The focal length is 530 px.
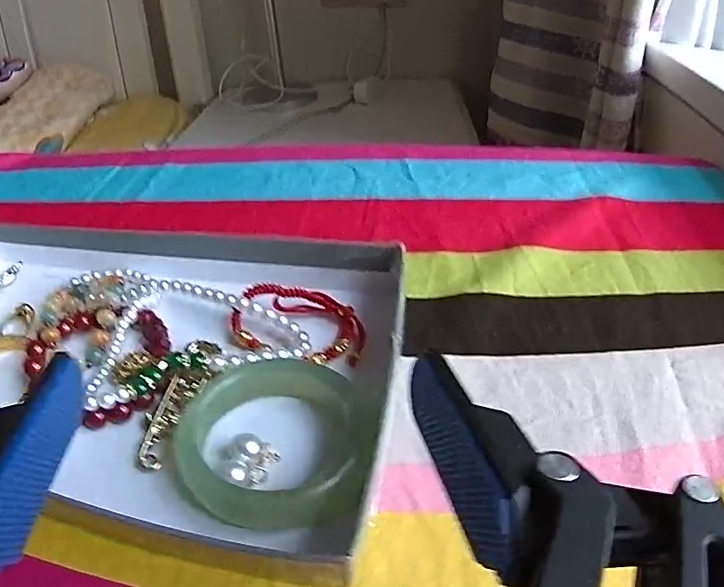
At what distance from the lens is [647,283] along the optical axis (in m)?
0.295

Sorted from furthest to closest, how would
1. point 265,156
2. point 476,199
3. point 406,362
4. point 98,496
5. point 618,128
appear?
point 618,128 → point 265,156 → point 476,199 → point 406,362 → point 98,496

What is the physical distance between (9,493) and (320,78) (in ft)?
3.665

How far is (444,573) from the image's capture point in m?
0.173

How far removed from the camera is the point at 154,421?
215mm

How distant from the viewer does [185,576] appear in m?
0.169

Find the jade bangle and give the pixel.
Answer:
[280, 457]

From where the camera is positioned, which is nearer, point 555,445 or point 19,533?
point 19,533

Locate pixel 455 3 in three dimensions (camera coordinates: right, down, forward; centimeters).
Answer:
(21.6, -57.9, 96.4)

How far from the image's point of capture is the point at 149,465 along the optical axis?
0.203 m

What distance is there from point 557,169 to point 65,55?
1125mm

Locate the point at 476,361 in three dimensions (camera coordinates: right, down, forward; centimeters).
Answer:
(5.7, 3.4, 25.5)

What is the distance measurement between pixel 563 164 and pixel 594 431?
0.871 ft

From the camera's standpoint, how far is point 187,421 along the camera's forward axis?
204mm

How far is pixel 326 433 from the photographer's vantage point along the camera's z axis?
8.69 inches

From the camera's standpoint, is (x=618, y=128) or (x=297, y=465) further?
(x=618, y=128)

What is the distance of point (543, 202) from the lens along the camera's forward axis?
1.219 ft

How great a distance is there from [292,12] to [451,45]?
34.3cm
